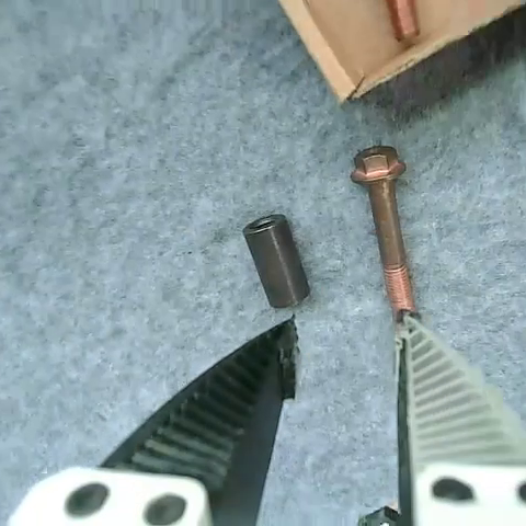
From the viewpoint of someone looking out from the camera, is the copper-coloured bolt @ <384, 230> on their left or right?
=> right
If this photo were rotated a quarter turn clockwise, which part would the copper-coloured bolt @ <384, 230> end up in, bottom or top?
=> bottom
